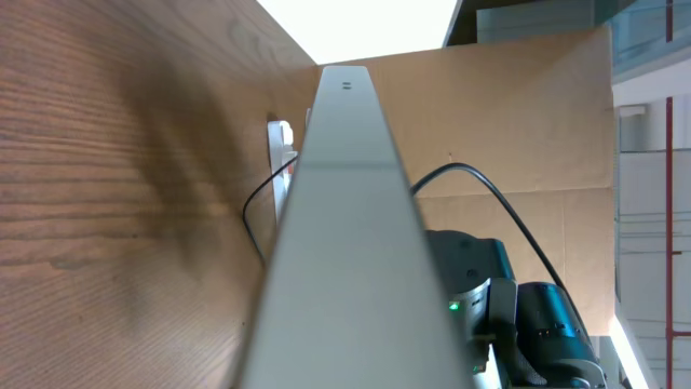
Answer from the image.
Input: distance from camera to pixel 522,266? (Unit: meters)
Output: 1.002
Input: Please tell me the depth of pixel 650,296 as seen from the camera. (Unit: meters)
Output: 2.944
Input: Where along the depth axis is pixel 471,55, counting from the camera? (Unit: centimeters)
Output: 98.7
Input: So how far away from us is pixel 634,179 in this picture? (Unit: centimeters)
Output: 305.0
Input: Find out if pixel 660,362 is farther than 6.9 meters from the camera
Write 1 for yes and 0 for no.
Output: 0
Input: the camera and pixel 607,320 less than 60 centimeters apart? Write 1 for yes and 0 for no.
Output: 0
